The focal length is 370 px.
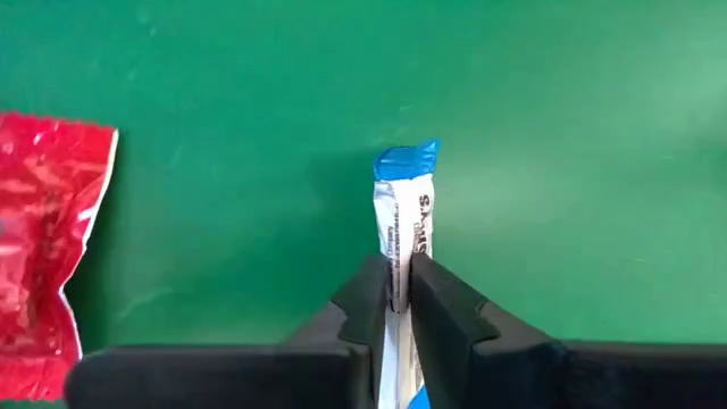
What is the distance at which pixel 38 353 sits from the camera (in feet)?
0.349

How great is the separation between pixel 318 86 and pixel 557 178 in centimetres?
10.2

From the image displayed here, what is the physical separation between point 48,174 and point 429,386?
0.396 ft

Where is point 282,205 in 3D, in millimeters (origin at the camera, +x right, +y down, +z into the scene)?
(-29, -1, 127)

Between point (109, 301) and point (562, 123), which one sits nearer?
point (109, 301)

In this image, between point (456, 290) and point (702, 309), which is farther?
point (702, 309)

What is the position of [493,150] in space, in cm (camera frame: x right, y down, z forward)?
(5.0, -2.2, 14.4)

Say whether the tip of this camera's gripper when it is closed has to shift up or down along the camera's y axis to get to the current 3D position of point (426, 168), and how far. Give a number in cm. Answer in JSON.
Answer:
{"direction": "up", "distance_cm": 3.2}

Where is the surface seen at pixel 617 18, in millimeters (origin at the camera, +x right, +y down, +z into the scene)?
(106, -80, 154)

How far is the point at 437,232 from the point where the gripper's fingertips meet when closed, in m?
0.036

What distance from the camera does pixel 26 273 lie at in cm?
10.4

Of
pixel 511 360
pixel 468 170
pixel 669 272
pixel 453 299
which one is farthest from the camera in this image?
pixel 669 272

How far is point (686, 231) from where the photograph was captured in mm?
165

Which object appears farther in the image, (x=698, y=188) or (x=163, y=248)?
(x=698, y=188)

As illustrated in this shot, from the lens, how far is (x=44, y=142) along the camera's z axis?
107 millimetres

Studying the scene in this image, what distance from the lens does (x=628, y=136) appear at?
15.7 centimetres

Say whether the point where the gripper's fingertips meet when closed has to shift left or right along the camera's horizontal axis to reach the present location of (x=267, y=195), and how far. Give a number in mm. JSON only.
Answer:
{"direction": "left", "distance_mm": 44}

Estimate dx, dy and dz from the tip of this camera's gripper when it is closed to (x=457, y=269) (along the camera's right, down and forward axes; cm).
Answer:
(2.5, 0.5, 3.3)

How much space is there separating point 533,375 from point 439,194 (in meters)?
0.101

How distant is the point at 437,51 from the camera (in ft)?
0.451

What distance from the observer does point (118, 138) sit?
4.57 inches

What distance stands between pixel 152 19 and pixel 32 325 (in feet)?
0.325

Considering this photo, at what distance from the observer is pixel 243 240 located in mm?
125

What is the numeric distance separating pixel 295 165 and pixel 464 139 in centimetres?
6.4

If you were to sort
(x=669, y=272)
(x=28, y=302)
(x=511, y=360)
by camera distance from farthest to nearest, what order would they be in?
(x=669, y=272) → (x=28, y=302) → (x=511, y=360)

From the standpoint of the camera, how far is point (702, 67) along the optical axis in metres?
0.164
